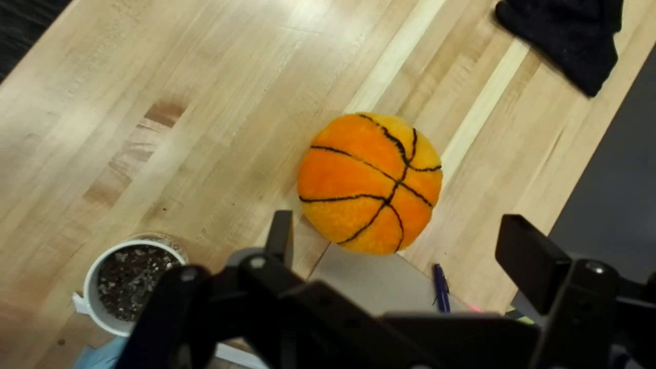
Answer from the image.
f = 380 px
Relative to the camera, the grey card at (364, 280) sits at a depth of 42 centimeters.
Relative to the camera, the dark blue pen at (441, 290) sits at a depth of 44 centimeters.
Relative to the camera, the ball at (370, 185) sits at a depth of 32 centimeters.
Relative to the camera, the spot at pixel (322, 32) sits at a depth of 40 centimeters.
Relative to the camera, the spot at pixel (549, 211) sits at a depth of 50 centimeters.
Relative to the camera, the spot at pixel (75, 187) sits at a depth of 34 centimeters.
